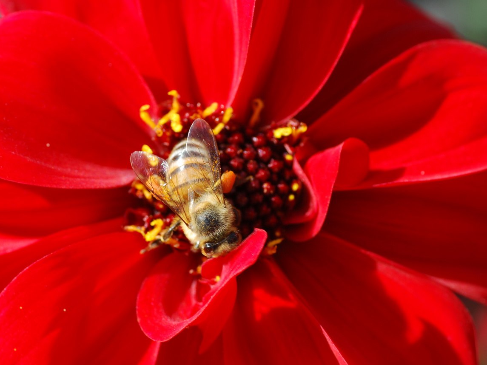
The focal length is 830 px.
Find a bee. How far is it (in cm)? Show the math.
Location: (192, 192)
Edges: (174, 147), (218, 256)
Apparent size = √((218 - 174)² + (256 - 147)²) = 118 px
Real size ≈ 1.2 cm
Depth = focal length × real size / apparent size = 830 × 1.2 / 118 = 8.4 cm
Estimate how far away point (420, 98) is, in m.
0.082
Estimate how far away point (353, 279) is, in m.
0.086
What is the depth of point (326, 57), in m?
0.083
